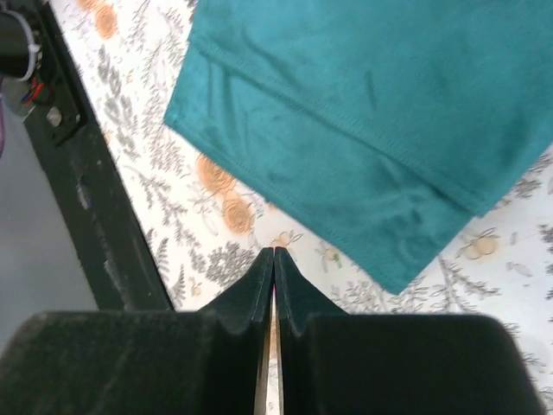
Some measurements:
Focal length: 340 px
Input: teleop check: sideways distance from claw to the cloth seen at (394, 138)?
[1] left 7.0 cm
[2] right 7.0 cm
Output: 2
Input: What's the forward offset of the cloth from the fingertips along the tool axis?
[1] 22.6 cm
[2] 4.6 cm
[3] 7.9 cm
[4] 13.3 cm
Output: 3
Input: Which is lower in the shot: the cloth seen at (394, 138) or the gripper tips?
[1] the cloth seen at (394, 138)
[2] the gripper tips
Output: 2
